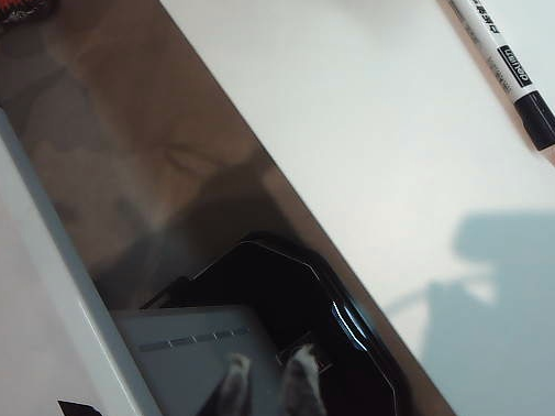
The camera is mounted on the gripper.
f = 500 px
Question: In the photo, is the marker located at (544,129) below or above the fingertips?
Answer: above

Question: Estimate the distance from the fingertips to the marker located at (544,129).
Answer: around 0.241m

